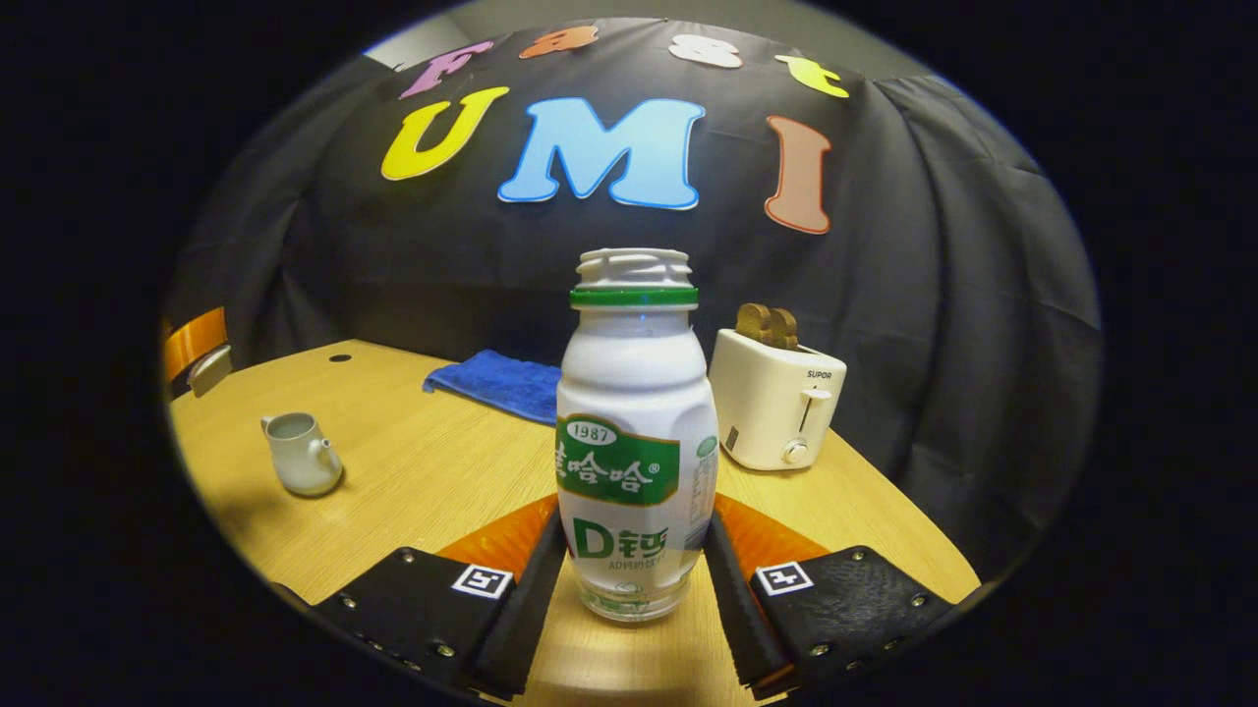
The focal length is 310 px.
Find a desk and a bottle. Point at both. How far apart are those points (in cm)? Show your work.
Desk: at (433, 471), depth ≈ 25.1 cm
Bottle: at (634, 432), depth ≈ 8.1 cm
Gap in the image plane ≈ 22.3 cm
Depth gap = 25.1 - 8.1 = 17.0 cm
Total distance = sqrt(gap in the image plane^2 + depth gap^2) = sqrt(22.3^2 + 17.0^2) = 28.0 cm
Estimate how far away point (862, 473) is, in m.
0.332
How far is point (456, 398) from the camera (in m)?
0.436
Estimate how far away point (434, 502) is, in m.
0.210
